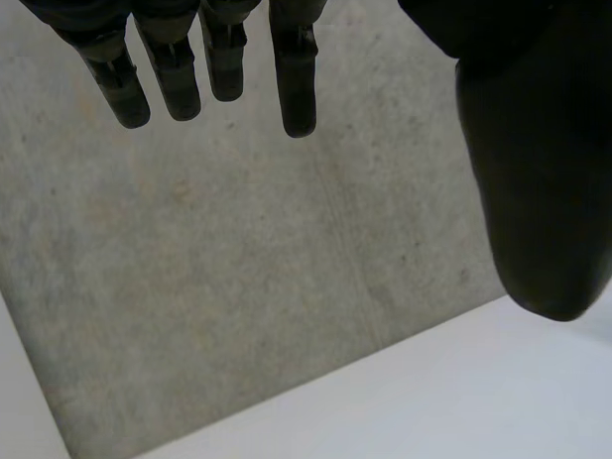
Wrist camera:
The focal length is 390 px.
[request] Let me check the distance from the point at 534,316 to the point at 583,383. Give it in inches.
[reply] Estimated: 8.4 inches.
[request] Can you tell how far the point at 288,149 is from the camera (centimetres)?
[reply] It's 70.9 centimetres away.
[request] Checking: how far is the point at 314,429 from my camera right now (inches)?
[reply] Its depth is about 22.3 inches.
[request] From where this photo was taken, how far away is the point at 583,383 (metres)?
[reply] I'd say 0.471 metres.
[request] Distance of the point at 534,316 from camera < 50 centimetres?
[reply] No.
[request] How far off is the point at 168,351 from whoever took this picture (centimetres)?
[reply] It's about 67.0 centimetres away.
